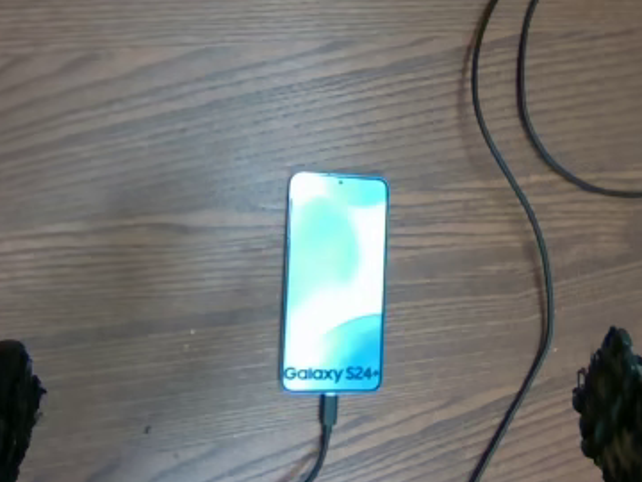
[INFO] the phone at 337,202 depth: 43.2 centimetres
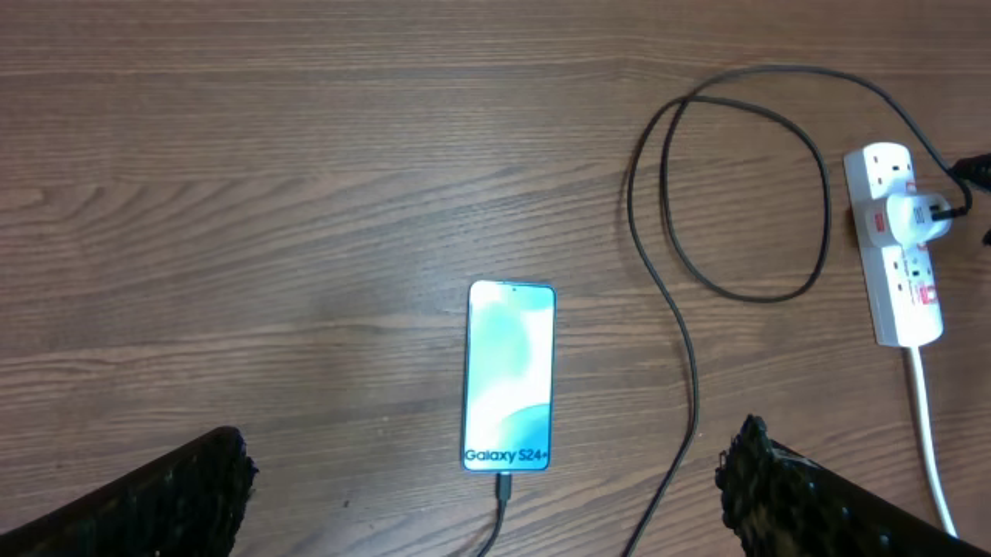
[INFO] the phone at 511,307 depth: 43.2 centimetres
